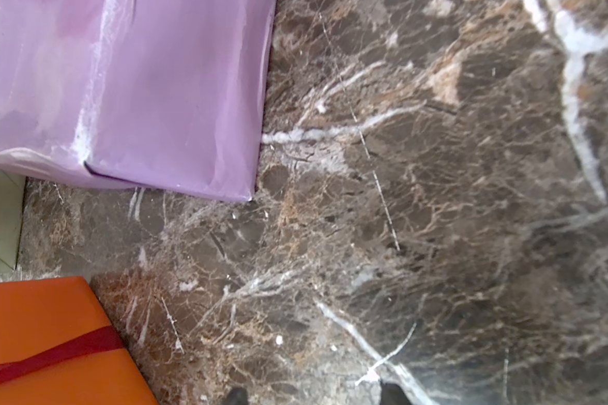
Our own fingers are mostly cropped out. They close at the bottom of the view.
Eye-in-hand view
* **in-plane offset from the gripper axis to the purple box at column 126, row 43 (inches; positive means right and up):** (-2.5, 3.2)
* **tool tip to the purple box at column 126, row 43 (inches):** 4.8
